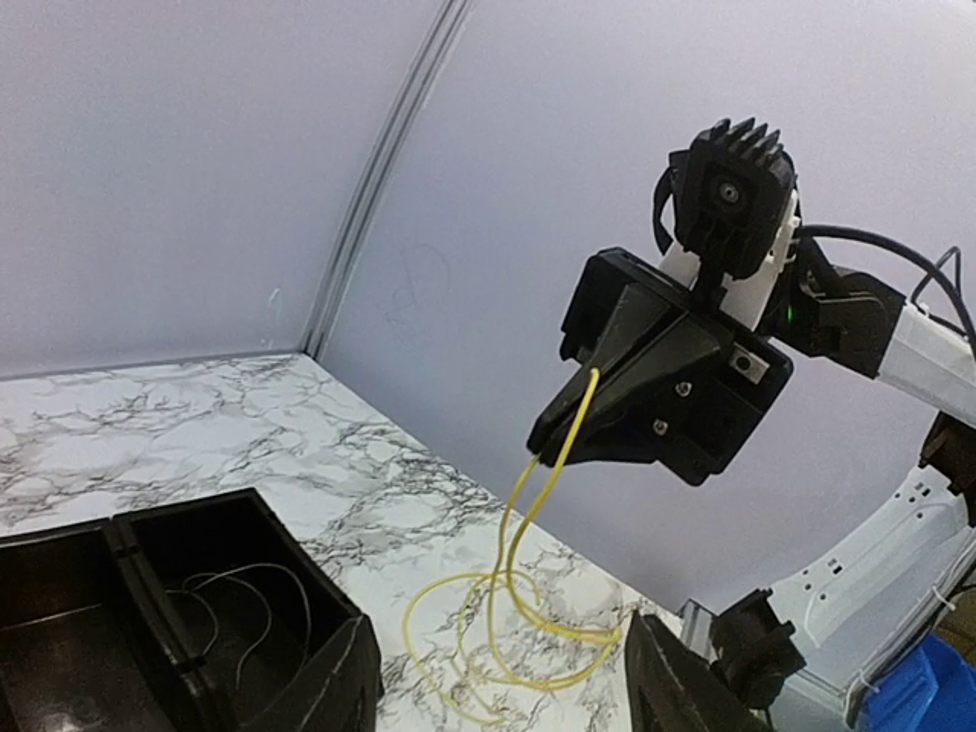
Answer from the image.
To get the tool pointing straight at the black tray at (102, 636), which way do I go and by how much? Tell me briefly.
About 27.1 cm to the left and 17.8 cm down.

Would the hand remain short of the black tray at (102, 636) following a 6.7 cm forward move along its axis?
Yes

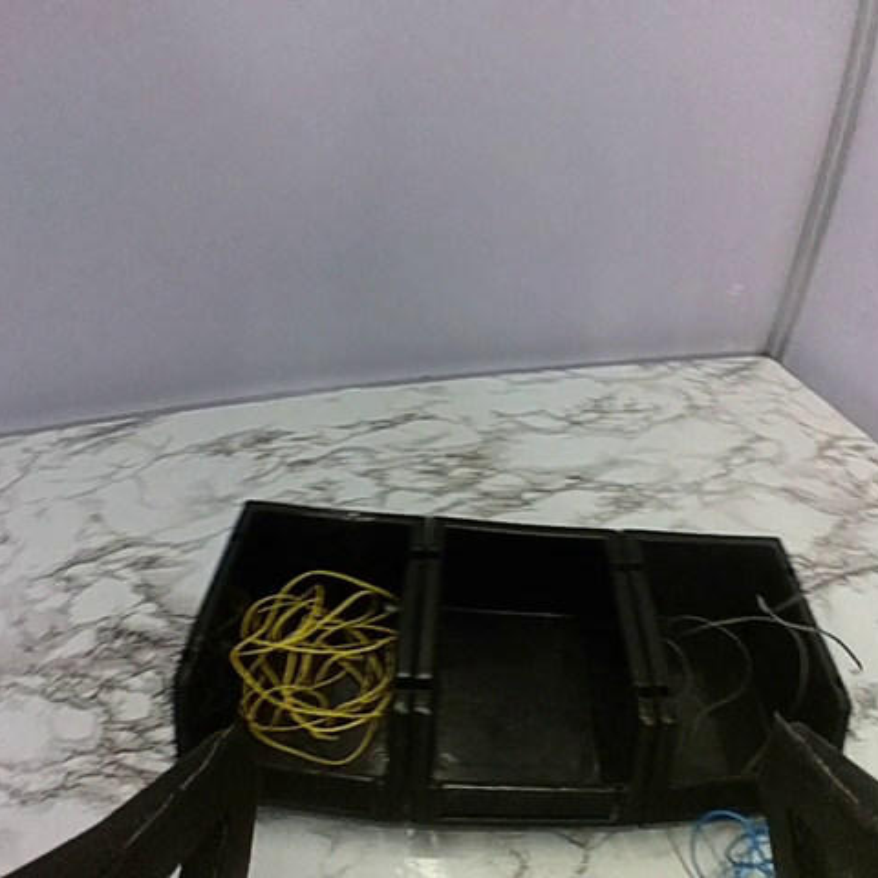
Would the hand remain short of the black tray at (542, 708) following a 40 cm forward move along its axis?
No

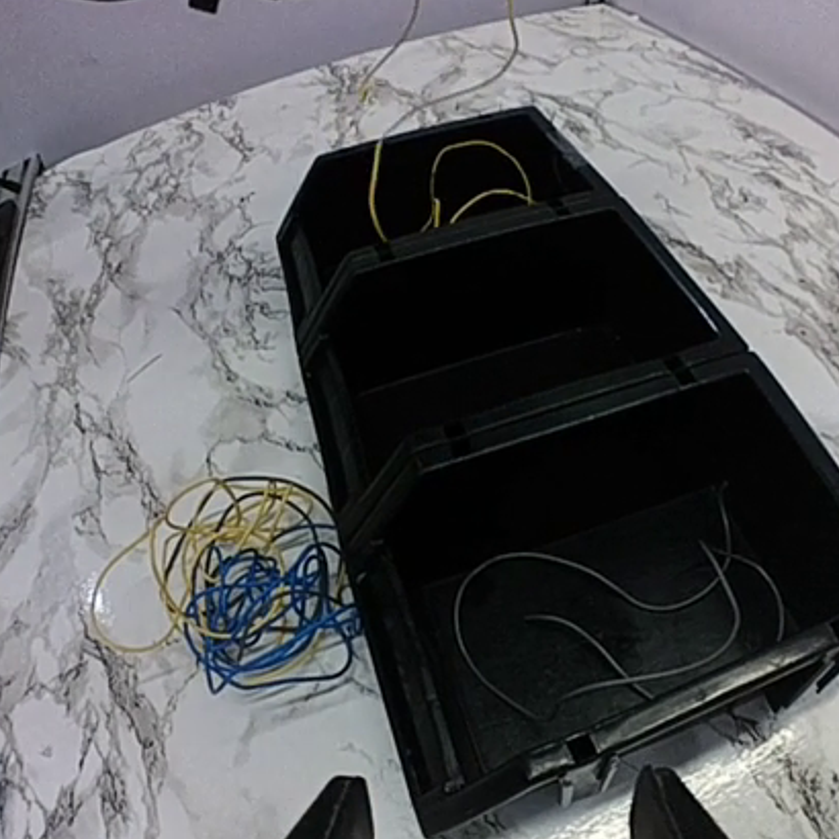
Would the hand remain short of the black tray at (610, 481) following a 40 cm forward move along its axis?
No

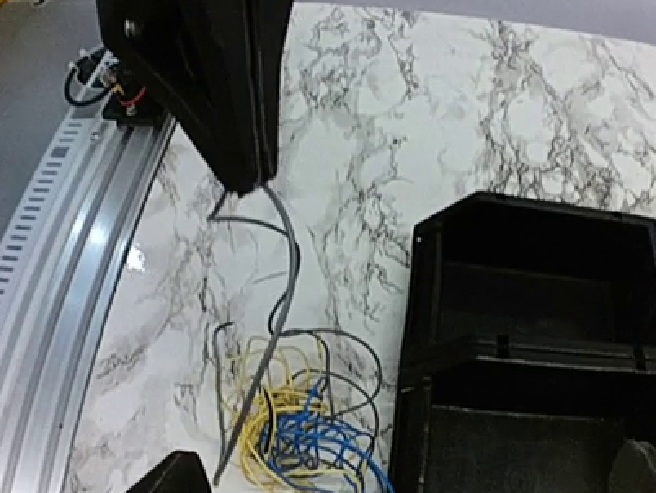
Would the hand remain short of the black tray at (509, 273) following a 15 cm forward move along its axis?
Yes

